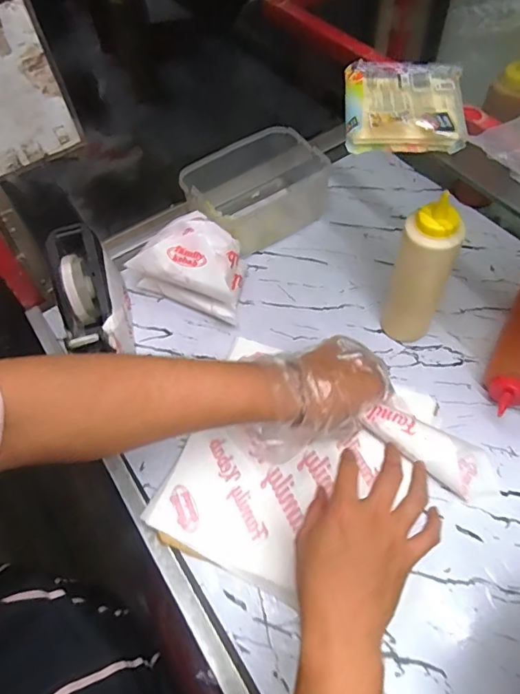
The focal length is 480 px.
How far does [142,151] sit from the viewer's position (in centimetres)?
71.2

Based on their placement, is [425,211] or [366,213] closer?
[425,211]

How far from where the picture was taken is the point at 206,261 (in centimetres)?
59.6

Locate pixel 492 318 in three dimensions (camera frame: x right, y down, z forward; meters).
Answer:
(0.297, -0.037, 0.609)

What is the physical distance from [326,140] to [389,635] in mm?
681

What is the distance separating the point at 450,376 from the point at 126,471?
391 millimetres

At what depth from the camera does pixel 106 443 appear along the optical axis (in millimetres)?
390

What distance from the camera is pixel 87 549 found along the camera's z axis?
1375 mm

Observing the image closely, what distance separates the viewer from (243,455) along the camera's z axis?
1.742 ft

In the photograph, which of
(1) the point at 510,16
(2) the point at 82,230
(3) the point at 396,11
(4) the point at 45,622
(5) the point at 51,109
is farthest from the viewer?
(3) the point at 396,11

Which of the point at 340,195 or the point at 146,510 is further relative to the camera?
the point at 340,195

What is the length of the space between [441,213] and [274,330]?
0.246 meters

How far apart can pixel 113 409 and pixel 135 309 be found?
302 millimetres

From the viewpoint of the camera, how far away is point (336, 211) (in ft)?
2.353

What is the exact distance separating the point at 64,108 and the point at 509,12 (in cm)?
45.8

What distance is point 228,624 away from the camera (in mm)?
446

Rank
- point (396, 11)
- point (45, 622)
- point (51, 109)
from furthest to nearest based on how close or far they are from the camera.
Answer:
point (396, 11), point (51, 109), point (45, 622)

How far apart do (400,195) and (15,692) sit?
2.372 feet

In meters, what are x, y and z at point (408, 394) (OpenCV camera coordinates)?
(0.172, 0.054, 0.549)

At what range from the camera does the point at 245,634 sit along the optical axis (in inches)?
17.38

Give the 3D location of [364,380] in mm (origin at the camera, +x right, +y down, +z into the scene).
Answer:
(105, 33, 476)

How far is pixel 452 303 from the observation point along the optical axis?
2.050 ft

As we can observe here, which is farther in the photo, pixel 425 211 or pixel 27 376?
pixel 425 211
